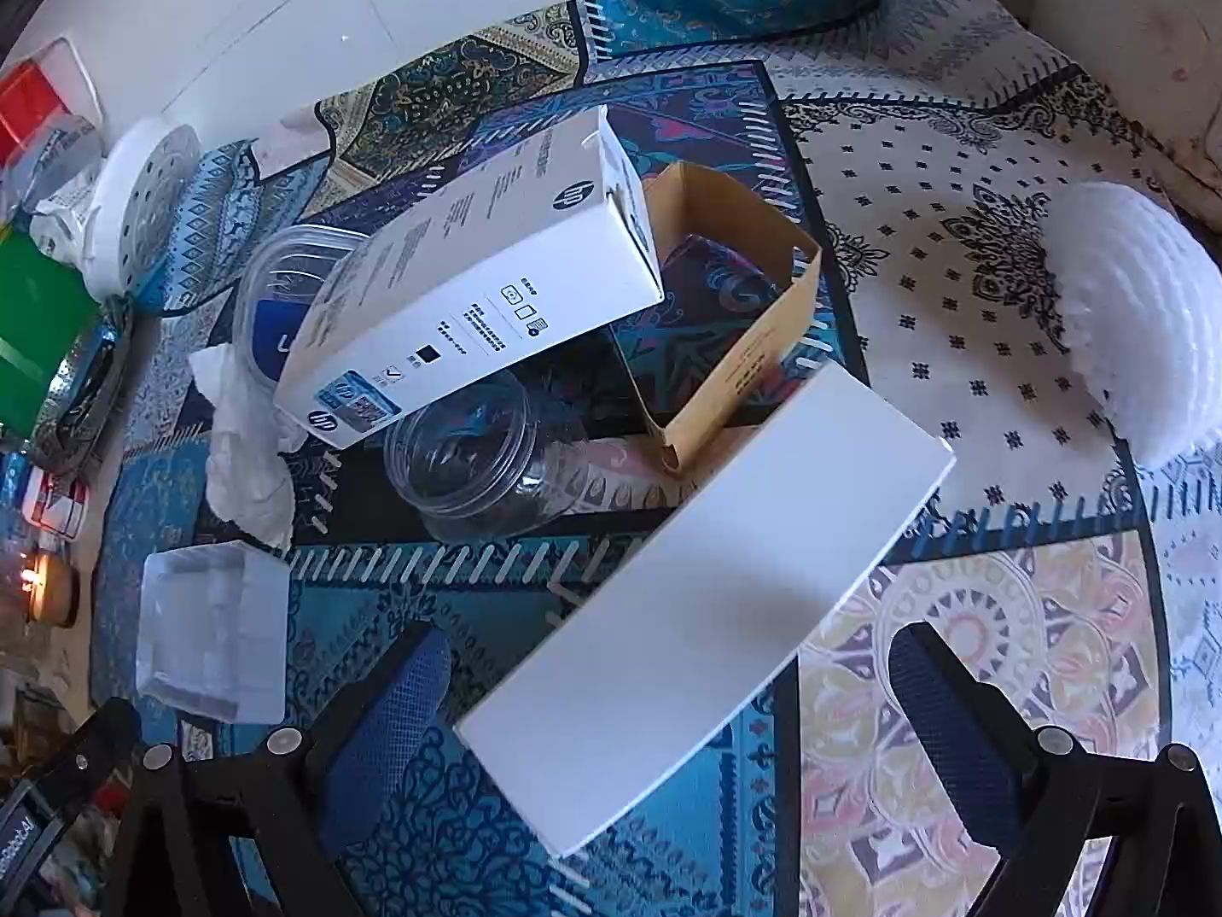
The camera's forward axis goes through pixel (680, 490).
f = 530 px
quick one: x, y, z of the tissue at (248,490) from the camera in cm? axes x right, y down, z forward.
(-16.6, 0.3, 16.0)
